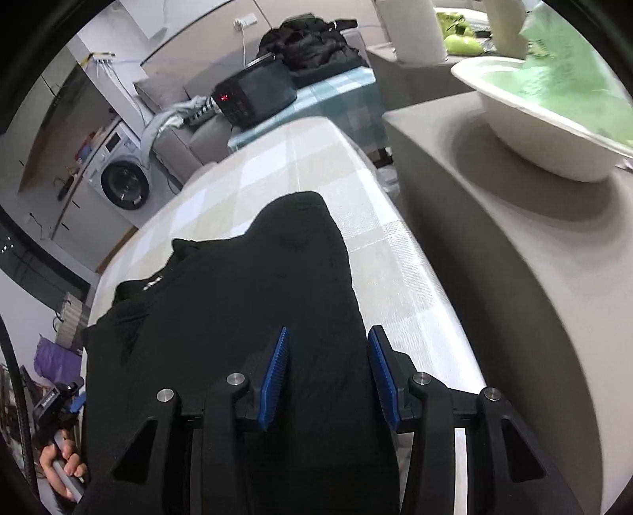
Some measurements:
depth of the surface at <504, 220>:
93 mm
the surface at <259, 227> observed depth:
200 mm
distant one of the surface at <346, 84>, the surface at <154, 221>:
the surface at <346, 84>
the surface at <412, 346> vs the surface at <282, 440> nearer camera:
the surface at <282, 440>
the surface at <341, 167> depth estimate:
236 mm
range the surface at <346, 84> to the surface at <282, 440>:
903 mm
